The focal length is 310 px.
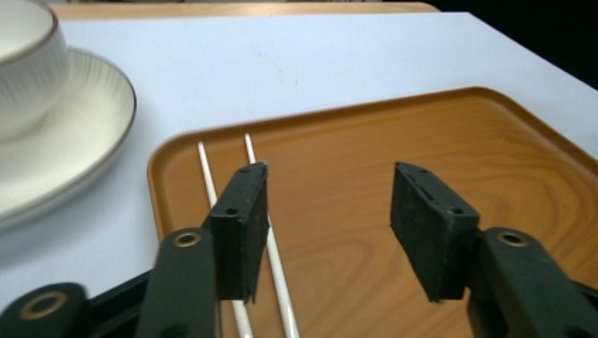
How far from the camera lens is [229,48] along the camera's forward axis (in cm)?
34.0

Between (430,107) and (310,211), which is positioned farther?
(430,107)

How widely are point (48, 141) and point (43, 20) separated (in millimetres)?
79

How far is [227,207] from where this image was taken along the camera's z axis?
2.98 inches

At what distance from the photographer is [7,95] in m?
0.165

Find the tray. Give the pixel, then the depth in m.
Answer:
(494,162), 0.277 m

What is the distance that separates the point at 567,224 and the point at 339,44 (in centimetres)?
30.0

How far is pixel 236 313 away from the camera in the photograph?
15.7cm

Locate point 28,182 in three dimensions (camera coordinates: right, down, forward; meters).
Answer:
(-0.166, 0.008, 0.186)

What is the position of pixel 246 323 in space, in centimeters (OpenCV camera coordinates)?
(-2.7, 7.8, 15.5)

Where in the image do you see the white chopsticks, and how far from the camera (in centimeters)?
(275, 262), 18.0 centimeters

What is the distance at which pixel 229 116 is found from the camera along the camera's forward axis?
26.5 centimetres

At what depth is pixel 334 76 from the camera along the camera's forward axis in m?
0.337

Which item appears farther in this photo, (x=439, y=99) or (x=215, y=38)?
(x=215, y=38)

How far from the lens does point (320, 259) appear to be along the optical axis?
7.36 inches

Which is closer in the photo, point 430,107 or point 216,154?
point 216,154

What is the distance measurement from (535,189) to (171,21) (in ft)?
1.363

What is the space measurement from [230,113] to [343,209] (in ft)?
0.428

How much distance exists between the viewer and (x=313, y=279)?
0.583 feet
